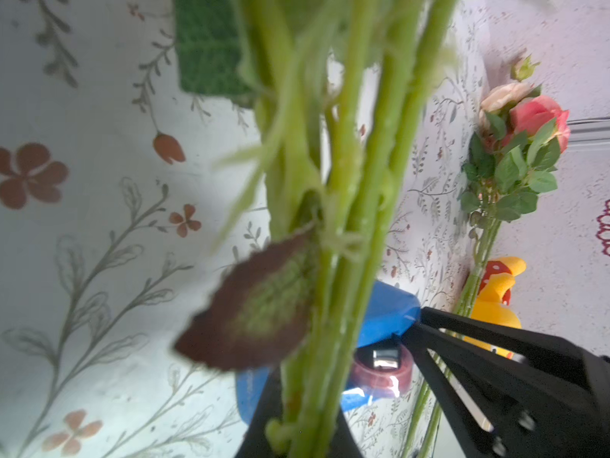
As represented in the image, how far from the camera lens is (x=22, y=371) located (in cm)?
7.3

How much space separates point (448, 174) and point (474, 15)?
0.20 m

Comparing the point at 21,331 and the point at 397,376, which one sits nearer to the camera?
the point at 21,331

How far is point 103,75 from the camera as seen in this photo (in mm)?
78

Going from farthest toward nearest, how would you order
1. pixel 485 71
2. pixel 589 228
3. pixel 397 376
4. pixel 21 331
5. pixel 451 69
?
pixel 589 228
pixel 485 71
pixel 451 69
pixel 397 376
pixel 21 331

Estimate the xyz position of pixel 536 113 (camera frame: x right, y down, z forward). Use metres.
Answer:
(0.325, -0.152, 0.359)

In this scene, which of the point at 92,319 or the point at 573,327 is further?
the point at 573,327

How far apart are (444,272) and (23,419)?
412 millimetres

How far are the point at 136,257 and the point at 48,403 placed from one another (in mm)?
47

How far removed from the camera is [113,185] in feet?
0.27

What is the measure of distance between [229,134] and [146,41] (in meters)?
0.04

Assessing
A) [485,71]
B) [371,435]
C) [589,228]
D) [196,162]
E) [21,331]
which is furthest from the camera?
[589,228]

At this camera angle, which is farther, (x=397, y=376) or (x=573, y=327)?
(x=573, y=327)

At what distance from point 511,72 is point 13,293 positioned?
0.62m

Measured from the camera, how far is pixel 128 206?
8.6 cm

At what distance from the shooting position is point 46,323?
75 millimetres

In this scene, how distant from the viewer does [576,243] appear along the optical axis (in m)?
0.54

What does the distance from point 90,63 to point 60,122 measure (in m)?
0.02

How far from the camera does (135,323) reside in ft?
0.30

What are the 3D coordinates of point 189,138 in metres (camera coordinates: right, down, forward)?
(-0.044, -0.032, 0.097)

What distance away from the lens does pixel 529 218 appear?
0.59 m

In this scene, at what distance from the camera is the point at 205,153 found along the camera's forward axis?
0.10 metres

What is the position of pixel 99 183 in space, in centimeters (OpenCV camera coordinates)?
(-6.5, -1.3, 8.0)
